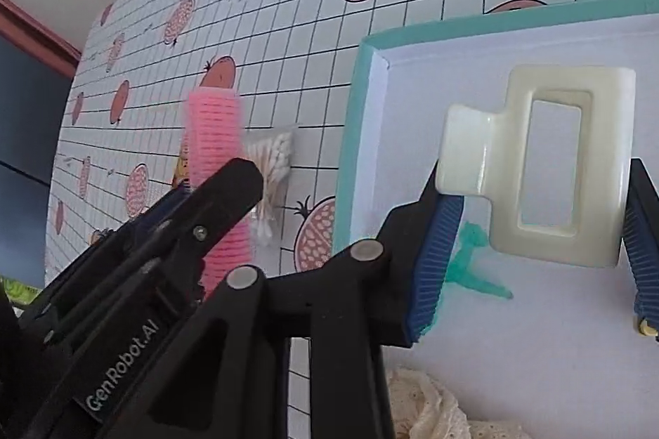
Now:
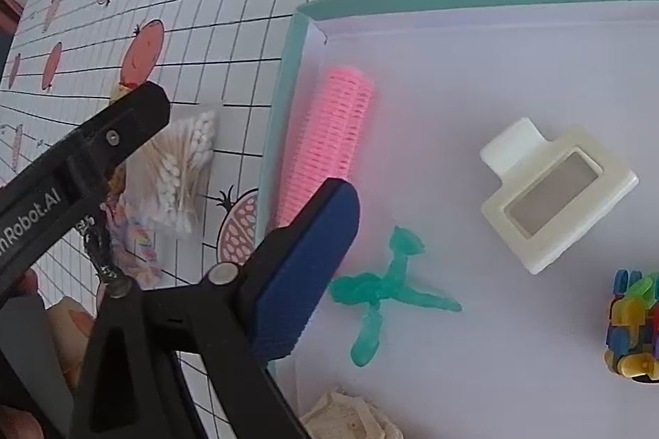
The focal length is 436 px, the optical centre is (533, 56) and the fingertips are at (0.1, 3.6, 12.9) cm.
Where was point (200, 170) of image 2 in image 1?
[278, 183]
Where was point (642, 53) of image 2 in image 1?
out of view
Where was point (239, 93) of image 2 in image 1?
[312, 115]
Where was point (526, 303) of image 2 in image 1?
[568, 286]
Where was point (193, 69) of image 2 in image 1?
[267, 97]
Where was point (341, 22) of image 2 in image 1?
[400, 49]
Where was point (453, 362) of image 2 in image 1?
[506, 339]
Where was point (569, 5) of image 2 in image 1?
[596, 22]
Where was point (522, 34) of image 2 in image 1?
[557, 50]
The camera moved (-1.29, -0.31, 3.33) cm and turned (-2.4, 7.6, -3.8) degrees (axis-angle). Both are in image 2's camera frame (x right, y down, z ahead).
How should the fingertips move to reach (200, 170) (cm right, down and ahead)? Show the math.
Same point in image 1: (278, 183)
Lens distortion: too large to triangulate
Depth by eye ≈ 20.4 cm
Right of the camera ≈ -20.6 cm
Down from the camera ≈ 7.0 cm
Offset = (right, down, depth) - fingertips = (-20.6, 7.0, 20.4) - (0.1, 3.6, 12.9) = (-20.7, 3.4, 7.5) cm
Between the fingers? no
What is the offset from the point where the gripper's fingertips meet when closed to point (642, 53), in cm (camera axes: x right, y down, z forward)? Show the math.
Same point in image 1: out of view, so can't triangulate
Depth by eye ≈ 19.7 cm
Right of the camera = (x - centre x) * depth / focal length = (642 - 533) * 19.7 / 436 = 4.9 cm
Down from the camera = (y - centre y) * depth / focal length = (53 - 56) * 19.7 / 436 = -0.1 cm
Offset = (right, down, depth) - fingertips = (4.9, -0.1, 19.7) - (0.1, 3.6, 12.9) = (4.8, -3.7, 6.8) cm
Between the fingers? no
